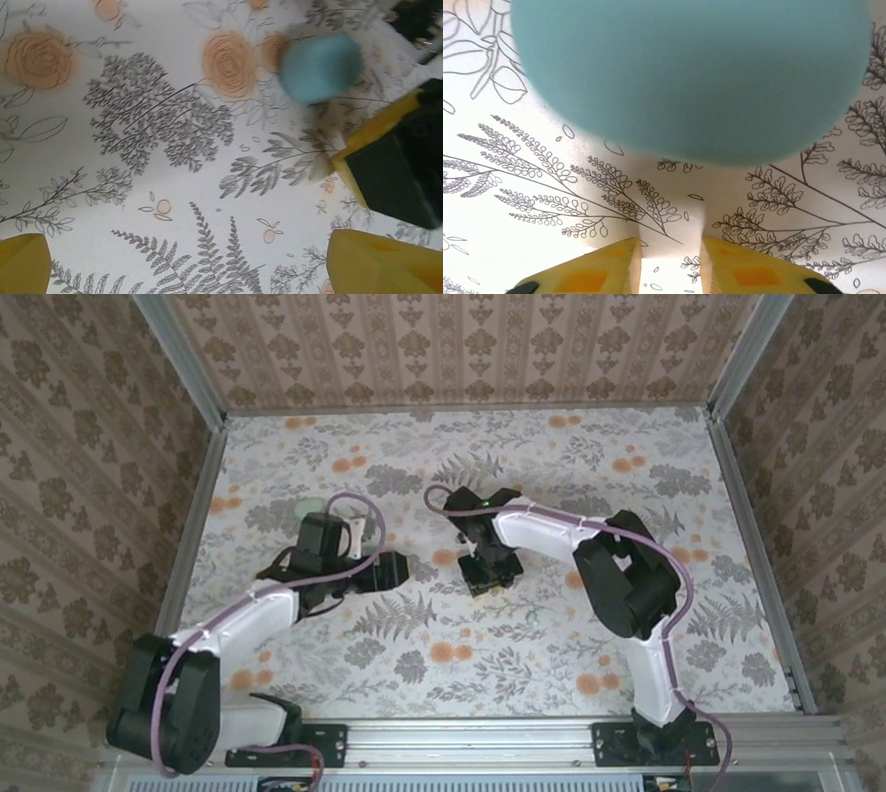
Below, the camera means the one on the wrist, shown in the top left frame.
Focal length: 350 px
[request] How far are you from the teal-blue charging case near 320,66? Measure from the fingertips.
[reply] 15.4 centimeters
